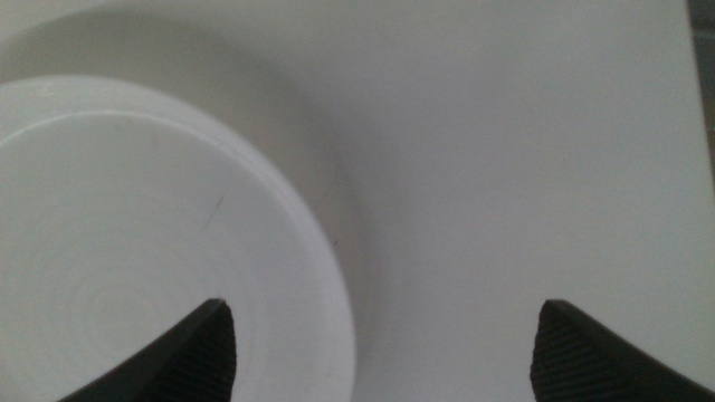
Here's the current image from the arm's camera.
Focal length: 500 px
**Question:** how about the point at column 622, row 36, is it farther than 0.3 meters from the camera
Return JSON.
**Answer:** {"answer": false}

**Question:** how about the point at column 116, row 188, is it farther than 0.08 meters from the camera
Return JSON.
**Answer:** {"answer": true}

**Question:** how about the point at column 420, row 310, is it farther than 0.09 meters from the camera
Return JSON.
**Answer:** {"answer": true}

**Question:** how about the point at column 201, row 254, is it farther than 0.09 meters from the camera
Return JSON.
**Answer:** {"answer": true}

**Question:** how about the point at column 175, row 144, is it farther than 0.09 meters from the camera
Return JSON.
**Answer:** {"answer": true}

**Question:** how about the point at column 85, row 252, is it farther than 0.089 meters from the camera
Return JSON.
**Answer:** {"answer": true}

